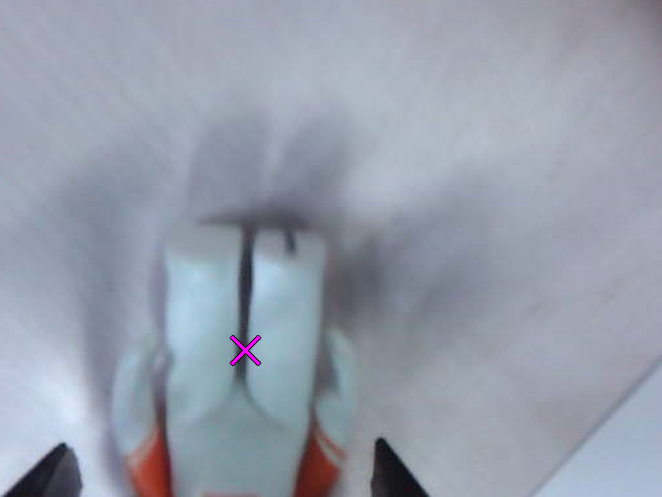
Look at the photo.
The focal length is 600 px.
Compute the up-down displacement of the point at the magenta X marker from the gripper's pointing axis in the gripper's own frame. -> 1.5 centimetres up
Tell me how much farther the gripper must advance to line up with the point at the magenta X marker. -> roughly 0.6 centimetres
